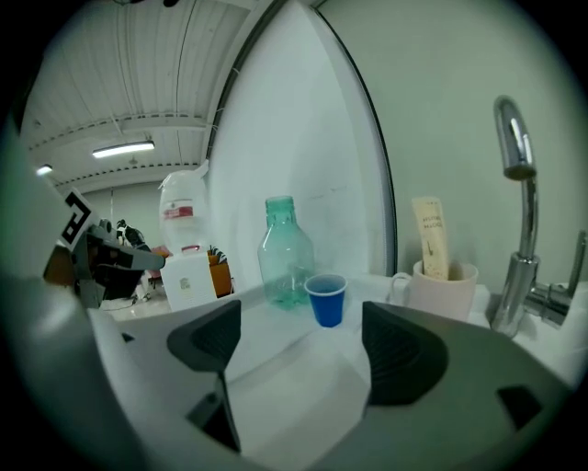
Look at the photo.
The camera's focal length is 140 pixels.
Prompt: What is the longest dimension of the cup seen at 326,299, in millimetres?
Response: 96 millimetres

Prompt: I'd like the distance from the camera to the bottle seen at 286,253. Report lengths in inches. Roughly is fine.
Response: 11 inches

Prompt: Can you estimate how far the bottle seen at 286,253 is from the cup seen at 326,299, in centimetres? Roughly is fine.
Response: 12 centimetres

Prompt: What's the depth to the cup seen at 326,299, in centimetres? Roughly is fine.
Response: 20 centimetres

